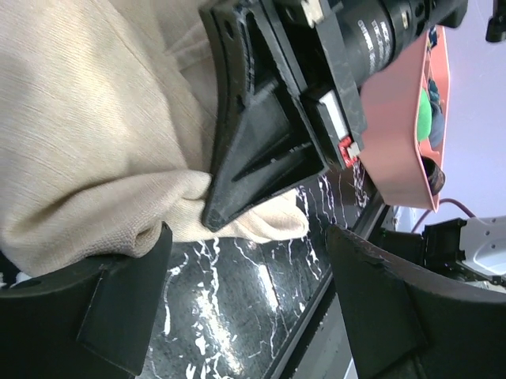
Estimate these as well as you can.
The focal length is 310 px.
Ignoring sideways offset, the pink tray at (390, 158) is ahead of the fingertips along the gripper's pointing direction by twenty-two centimetres.
The lateral correction needed for the pink tray at (390, 158) is to the right.
